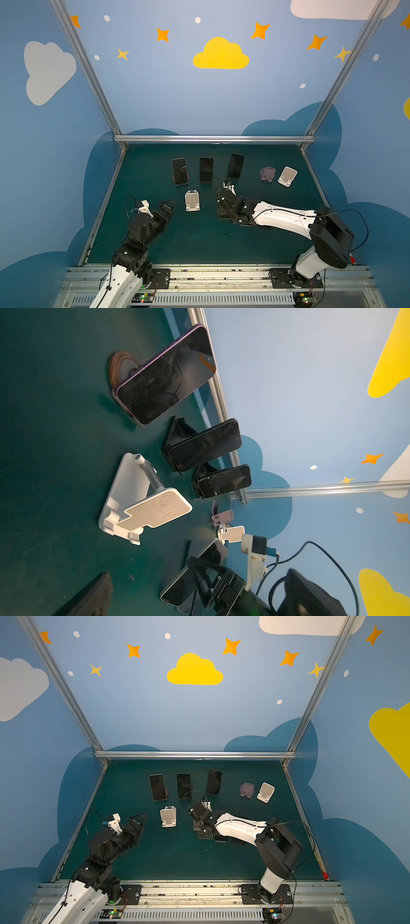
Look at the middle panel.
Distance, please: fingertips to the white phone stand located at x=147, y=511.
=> It measures 0.131 meters.
